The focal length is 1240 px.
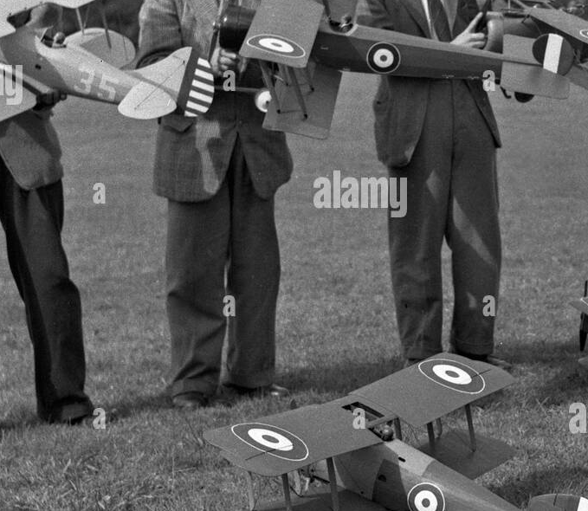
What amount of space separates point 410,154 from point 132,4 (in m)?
27.4

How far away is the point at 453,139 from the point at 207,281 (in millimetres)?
1901

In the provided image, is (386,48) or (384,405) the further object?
(386,48)

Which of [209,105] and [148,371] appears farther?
[148,371]

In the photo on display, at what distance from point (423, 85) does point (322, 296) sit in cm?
376

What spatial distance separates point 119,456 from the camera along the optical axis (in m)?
7.02

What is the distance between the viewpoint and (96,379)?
8853mm

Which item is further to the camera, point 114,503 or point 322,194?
point 322,194

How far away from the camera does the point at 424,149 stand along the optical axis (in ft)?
27.0

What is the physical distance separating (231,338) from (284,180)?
1102 mm

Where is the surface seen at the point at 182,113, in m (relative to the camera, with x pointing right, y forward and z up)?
(-0.66, 7.39, 0.84)

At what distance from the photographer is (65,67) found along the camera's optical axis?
6.93m

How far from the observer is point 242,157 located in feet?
25.5

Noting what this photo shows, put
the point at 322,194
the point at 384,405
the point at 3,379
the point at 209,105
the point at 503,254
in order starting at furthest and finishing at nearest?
1. the point at 503,254
2. the point at 322,194
3. the point at 3,379
4. the point at 209,105
5. the point at 384,405

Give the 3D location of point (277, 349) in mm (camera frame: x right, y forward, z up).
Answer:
(-125, 9588, -722)

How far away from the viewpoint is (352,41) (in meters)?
7.38

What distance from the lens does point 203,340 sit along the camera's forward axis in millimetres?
7978

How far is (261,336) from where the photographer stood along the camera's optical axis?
8.14 meters

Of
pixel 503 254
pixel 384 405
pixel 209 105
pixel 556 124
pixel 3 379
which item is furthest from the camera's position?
pixel 556 124

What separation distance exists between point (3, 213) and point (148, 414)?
1.55 metres

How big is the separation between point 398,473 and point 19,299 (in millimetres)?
7174

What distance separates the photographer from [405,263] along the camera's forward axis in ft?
27.7

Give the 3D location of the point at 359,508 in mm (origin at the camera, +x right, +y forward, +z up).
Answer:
(307, 5802, -1180)
